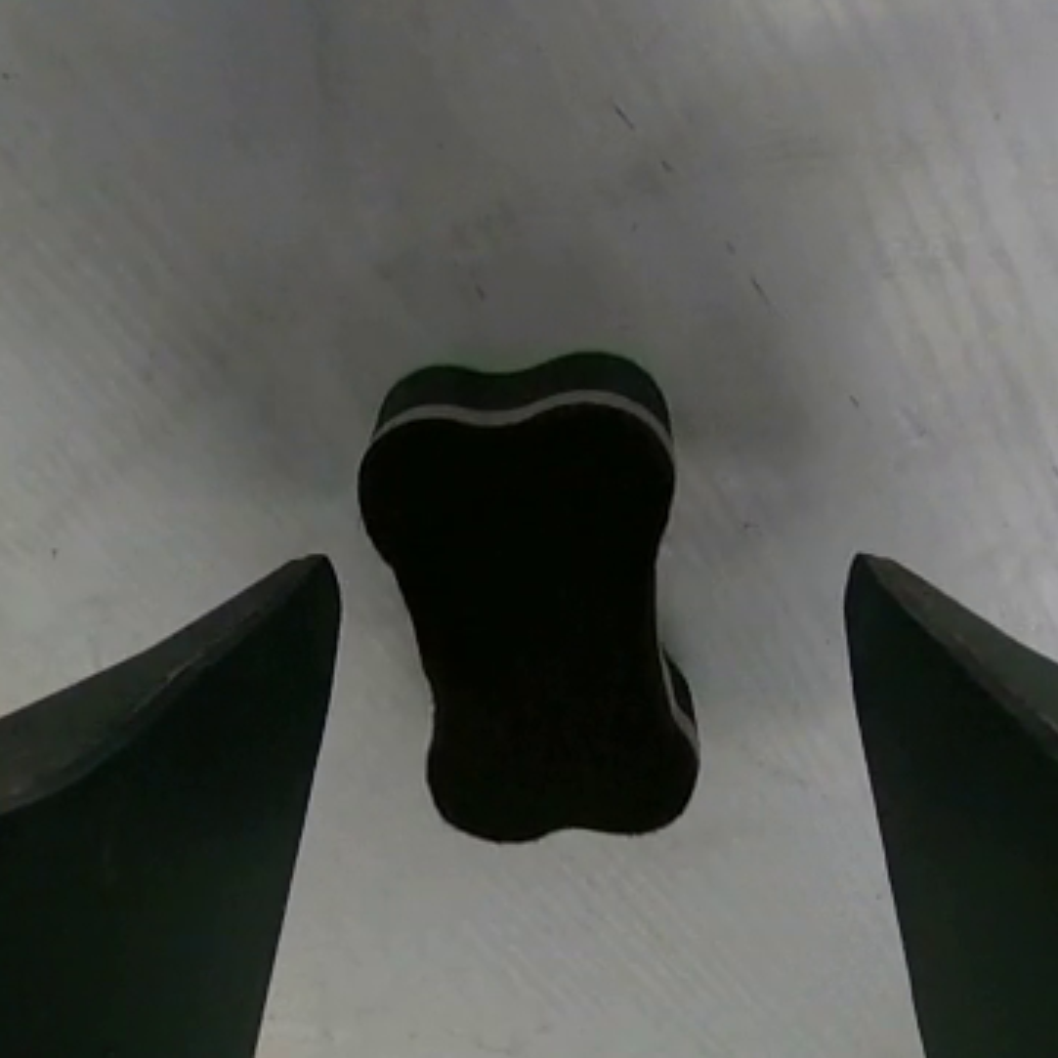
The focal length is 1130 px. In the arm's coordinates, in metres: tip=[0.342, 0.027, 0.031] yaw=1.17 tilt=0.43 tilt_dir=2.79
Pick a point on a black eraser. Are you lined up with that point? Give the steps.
Black eraser: pixel (529, 596)
Going straight down, the gripper lands at: (583, 584)
Offset right in the image ~ -0.008 m
Offset up in the image ~ -0.002 m
Image right, in the arm's axes = (cos(yaw), sin(yaw)) = (cos(1.17), sin(1.17)) = (0.390, 0.921)
Image up, in the arm's axes = (-sin(yaw), cos(yaw)) = (-0.921, 0.390)
Move = offset right * image right + offset up * image up = -0.008 * (0.390, 0.921) + (-0.002) * (-0.921, 0.390) = (-0.001, -0.008) m
Target = tip + move = (0.342, 0.027) + (-0.001, -0.008) = (0.341, 0.019) m
Length of the move = sqrt((-0.001)**2 + (-0.008)**2) = 0.008 m
Lined up (within 0.02 m)? 0.008 < 0.02, so yes
